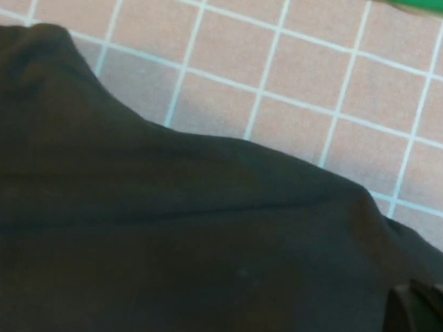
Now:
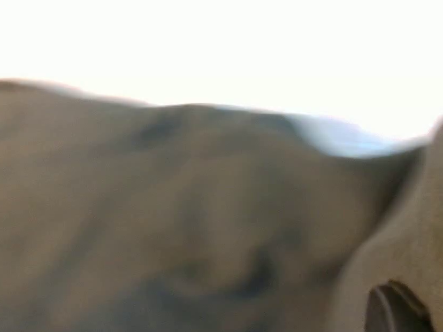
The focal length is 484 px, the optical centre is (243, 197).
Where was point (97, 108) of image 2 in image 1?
out of view
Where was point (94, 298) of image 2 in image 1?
out of view
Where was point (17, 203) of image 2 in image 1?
out of view
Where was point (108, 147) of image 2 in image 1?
out of view
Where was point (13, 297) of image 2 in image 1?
out of view
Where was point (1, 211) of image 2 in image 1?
out of view
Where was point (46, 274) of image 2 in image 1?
out of view
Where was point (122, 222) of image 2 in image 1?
out of view
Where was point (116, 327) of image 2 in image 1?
out of view
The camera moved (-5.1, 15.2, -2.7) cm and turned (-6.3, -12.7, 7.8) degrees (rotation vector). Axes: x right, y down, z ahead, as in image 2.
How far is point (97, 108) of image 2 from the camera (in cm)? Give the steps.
Match in image 1: out of view, so can't triangulate
Depth by eye ≈ 35.6 cm
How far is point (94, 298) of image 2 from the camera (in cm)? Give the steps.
Match in image 1: out of view, so can't triangulate
Depth by eye ≈ 29.3 cm
